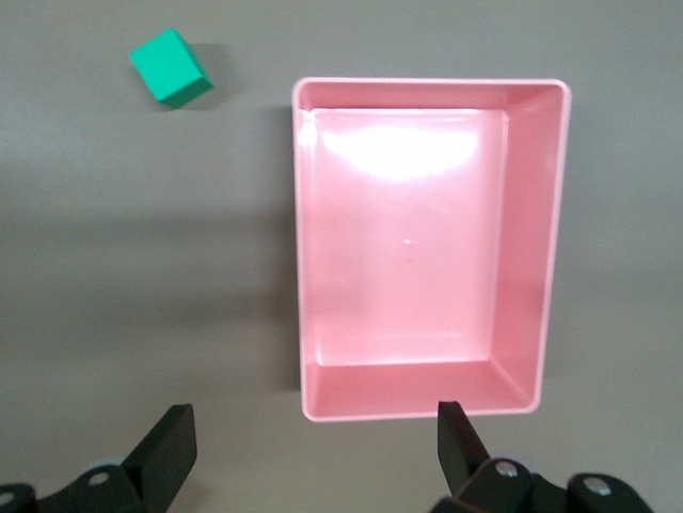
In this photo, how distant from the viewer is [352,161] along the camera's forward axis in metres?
0.454

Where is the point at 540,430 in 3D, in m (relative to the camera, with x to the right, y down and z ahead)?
(0.261, 0.228, 0.545)

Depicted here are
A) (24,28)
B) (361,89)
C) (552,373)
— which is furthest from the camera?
(552,373)

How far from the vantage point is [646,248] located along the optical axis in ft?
1.632

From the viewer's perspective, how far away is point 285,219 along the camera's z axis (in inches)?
18.28

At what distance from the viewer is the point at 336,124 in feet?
1.459

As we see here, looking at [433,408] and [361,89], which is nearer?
[361,89]

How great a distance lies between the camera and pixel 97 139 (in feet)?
1.425

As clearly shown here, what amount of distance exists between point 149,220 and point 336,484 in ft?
1.338

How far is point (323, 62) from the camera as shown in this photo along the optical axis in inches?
16.98

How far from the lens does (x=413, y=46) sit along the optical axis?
433 millimetres

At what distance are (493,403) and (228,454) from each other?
13.10 inches

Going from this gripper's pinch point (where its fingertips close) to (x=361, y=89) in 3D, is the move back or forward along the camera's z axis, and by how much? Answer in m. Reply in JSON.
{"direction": "forward", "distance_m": 0.212}

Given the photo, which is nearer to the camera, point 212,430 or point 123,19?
point 123,19

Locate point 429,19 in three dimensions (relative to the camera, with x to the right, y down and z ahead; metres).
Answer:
(0.090, -0.249, 0.428)

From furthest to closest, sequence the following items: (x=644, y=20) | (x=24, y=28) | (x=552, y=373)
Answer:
(x=552, y=373), (x=644, y=20), (x=24, y=28)

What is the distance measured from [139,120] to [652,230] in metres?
0.601

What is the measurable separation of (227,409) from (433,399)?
0.253 metres

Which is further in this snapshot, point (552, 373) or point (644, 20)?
point (552, 373)

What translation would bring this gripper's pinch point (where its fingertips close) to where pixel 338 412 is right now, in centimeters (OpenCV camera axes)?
(0.6, 9.7, 25.7)

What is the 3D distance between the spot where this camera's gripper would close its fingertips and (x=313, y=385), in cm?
30.6

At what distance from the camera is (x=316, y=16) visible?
16.59 inches

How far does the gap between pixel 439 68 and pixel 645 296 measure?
37.8 centimetres

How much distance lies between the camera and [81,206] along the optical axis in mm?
448

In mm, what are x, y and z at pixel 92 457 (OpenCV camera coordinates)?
(-316, 251, 514)

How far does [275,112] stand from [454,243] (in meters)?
0.247

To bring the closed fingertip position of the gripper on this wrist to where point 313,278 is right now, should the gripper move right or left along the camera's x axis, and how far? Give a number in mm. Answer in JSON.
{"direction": "left", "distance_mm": 25}
